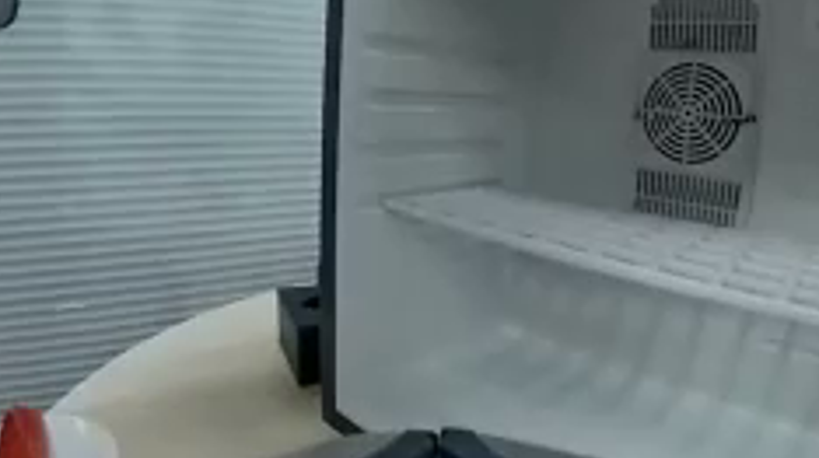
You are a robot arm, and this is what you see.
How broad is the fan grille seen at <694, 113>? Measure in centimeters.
8.1 cm.
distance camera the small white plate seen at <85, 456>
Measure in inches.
14.4 in.
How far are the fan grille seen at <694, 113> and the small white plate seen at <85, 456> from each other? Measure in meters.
0.577 m.
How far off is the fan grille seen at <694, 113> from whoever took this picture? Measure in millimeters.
395 mm.
